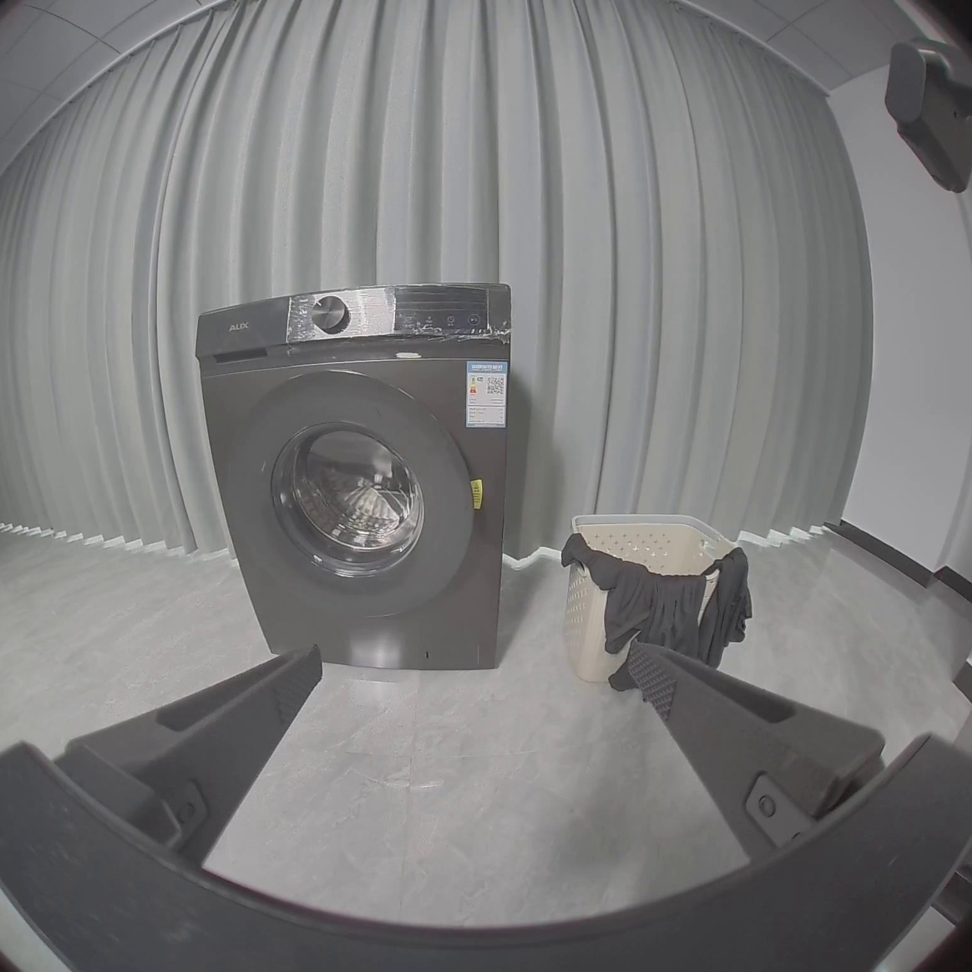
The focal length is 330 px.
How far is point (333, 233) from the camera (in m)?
0.863
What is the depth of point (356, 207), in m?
0.827
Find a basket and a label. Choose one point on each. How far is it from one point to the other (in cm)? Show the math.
Basket: at (669, 545), depth ≈ 82.8 cm
Label: at (483, 376), depth ≈ 52.6 cm
Gap across the image ≈ 63.8 cm
Depth gap = 82.8 − 52.6 = 30.2 cm
Total distance = √(gap across the image² + depth gap²) = √(63.8² + 30.2²) = 70.6 cm
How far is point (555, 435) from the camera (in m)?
1.183
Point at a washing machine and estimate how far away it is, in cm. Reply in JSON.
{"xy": [357, 410], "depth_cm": 50.9}
